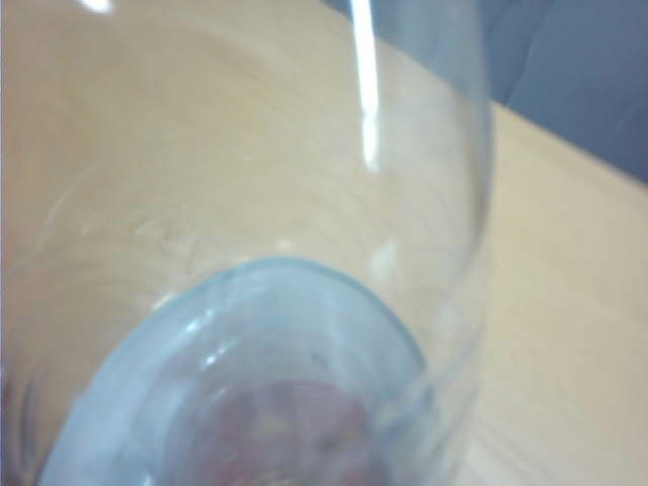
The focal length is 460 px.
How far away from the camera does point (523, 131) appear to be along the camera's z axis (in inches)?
17.87

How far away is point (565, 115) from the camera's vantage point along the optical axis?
1486mm

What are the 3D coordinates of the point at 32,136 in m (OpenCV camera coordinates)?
(-0.181, -0.064, 0.281)

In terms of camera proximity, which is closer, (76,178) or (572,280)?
(76,178)

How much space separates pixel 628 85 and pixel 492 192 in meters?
1.293

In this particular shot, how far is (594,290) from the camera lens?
0.330 m

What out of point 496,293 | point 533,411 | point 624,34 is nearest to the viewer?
point 533,411

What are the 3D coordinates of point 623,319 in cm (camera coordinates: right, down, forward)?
(20.2, 5.4, 31.8)

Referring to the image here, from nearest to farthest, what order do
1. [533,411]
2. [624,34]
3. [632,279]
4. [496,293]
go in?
1. [533,411]
2. [496,293]
3. [632,279]
4. [624,34]

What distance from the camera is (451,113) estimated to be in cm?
43.7

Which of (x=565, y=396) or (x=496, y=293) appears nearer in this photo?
(x=565, y=396)

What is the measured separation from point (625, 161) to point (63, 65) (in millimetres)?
1602

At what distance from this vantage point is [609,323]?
1.024ft

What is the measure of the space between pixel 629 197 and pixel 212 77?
1.267ft

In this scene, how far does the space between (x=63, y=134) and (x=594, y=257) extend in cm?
38.4

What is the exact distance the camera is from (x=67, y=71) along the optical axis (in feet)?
1.070

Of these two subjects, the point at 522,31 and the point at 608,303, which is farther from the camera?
the point at 522,31

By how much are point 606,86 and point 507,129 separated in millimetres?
1192

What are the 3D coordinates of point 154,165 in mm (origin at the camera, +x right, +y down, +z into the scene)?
(-111, -48, 293)

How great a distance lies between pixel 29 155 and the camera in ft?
0.892

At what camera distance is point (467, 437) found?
0.233 metres

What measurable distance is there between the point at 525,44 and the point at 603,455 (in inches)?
57.65

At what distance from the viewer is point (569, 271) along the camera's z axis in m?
0.337
